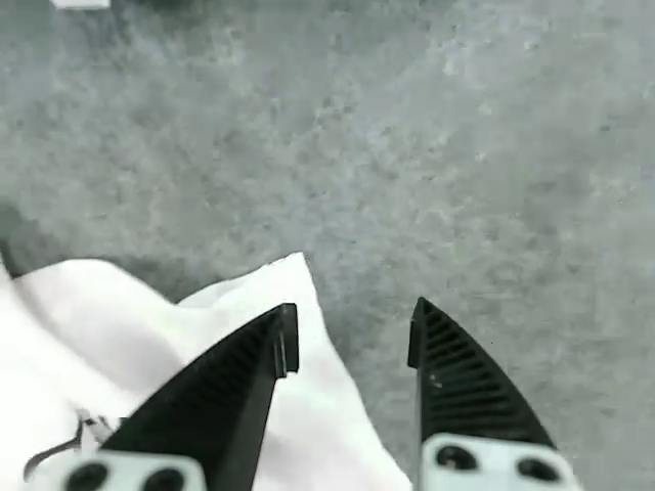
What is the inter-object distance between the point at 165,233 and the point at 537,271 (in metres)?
0.13

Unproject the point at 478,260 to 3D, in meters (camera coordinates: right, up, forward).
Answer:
(0.057, -0.007, 0.163)

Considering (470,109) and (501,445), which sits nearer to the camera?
(501,445)

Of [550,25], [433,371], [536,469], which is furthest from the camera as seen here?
[550,25]

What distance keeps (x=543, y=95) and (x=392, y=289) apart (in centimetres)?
7.9

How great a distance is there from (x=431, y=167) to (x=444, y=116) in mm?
16

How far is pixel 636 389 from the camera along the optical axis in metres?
0.19

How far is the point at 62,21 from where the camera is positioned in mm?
129

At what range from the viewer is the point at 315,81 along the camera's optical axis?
13.9 centimetres

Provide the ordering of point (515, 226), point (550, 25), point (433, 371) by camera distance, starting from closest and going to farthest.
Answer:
point (433, 371) < point (550, 25) < point (515, 226)

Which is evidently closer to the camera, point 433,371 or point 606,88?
point 433,371

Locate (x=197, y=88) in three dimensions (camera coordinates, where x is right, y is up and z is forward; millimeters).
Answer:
(-35, 45, 137)

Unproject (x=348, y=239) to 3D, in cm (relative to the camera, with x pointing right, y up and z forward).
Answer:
(1.1, 0.1, 15.7)

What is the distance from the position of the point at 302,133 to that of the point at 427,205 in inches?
1.87

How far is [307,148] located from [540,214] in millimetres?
83

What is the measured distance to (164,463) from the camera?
0.240 ft

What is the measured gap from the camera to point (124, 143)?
0.462ft

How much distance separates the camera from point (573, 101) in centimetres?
14.7

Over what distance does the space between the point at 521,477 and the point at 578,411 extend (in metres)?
0.15

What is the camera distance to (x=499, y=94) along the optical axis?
0.14 m

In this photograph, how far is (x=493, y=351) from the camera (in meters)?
0.18

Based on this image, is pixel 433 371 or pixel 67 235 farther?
pixel 67 235

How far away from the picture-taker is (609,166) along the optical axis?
0.509ft
